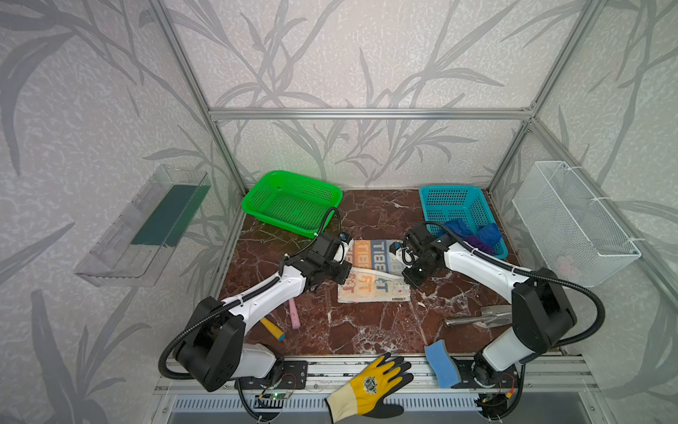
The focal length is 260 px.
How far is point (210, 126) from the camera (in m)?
0.979
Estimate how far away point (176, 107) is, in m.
0.826
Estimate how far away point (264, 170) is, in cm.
120.2
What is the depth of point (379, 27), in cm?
78.0
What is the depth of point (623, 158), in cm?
67.0
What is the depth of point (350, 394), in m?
0.704
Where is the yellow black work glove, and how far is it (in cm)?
(366, 395), 70.1 cm
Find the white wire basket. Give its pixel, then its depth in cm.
(590, 249), 61.7 cm
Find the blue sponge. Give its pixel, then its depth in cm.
(448, 373), 72.4 cm
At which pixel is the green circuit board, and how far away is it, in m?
(269, 396), 0.717 m
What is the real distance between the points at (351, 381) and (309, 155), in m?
0.851
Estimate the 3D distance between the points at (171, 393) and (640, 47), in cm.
151.1
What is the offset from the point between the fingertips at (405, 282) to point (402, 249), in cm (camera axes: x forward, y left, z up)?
-6.8, 2.3, 12.0
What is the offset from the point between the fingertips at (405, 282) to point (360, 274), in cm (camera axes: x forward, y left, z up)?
2.0, 15.2, 2.0
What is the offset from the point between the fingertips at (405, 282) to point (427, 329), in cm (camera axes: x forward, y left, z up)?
-3.6, -6.5, -14.4
